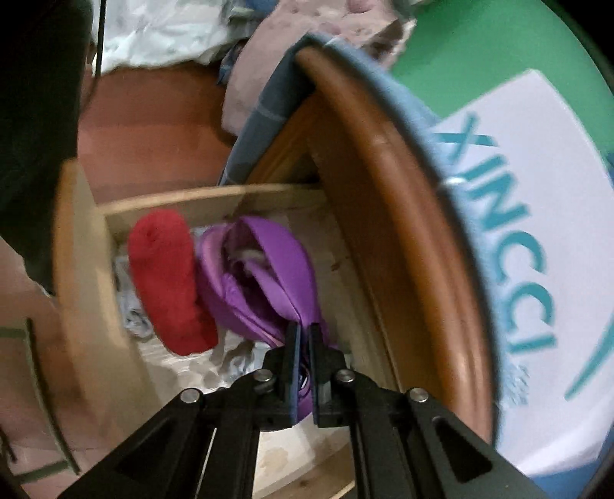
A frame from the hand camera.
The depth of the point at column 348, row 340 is 302 millimetres.
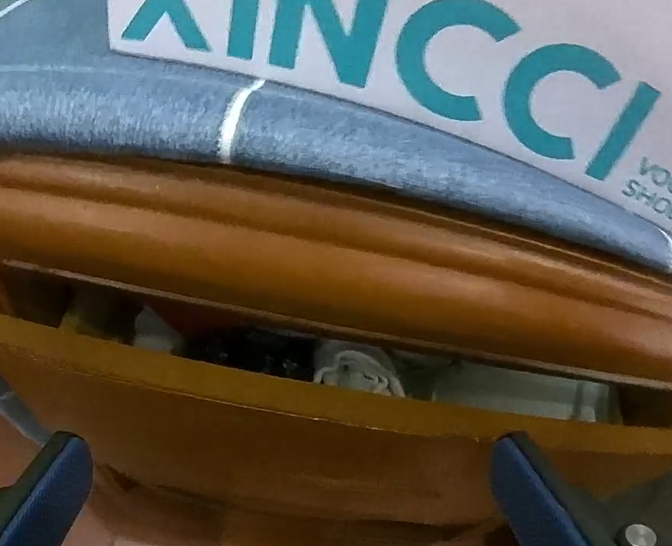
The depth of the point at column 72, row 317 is 238 millimetres.
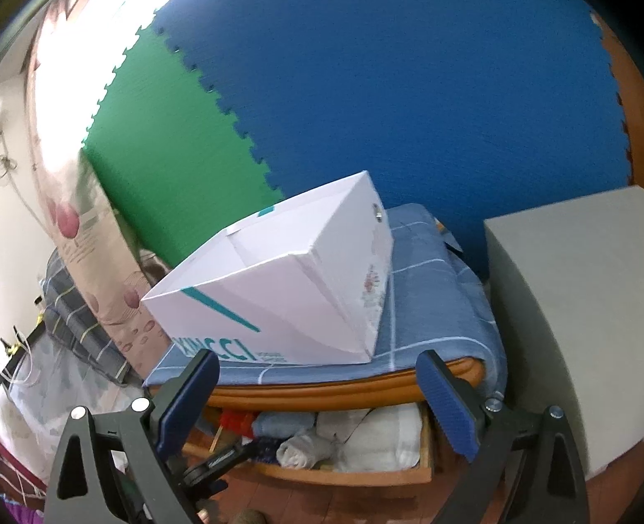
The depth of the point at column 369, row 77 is 384 millimetres.
